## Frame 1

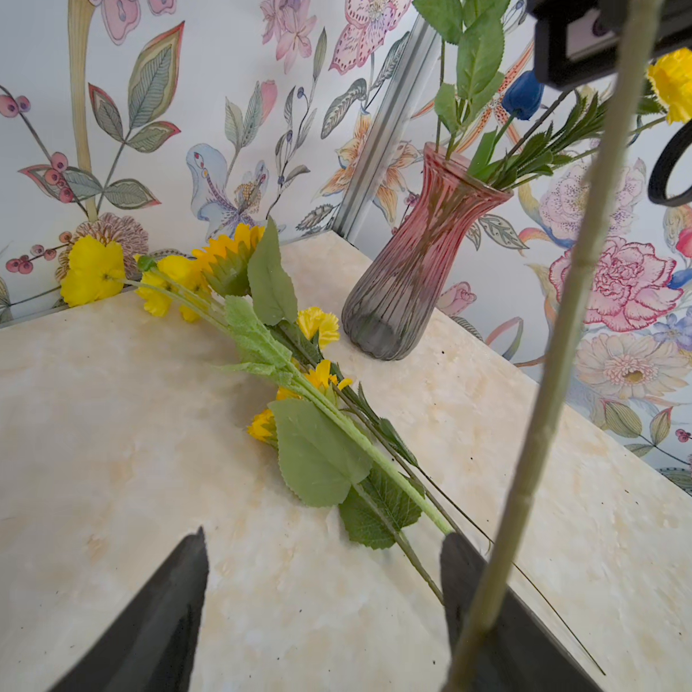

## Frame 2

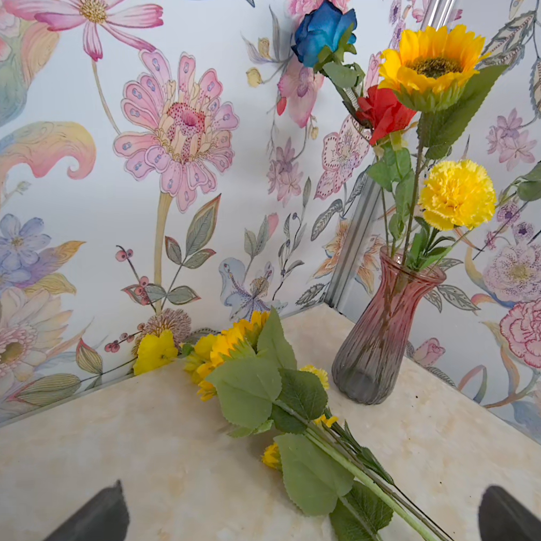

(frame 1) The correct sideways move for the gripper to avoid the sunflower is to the right.
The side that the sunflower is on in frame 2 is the right.
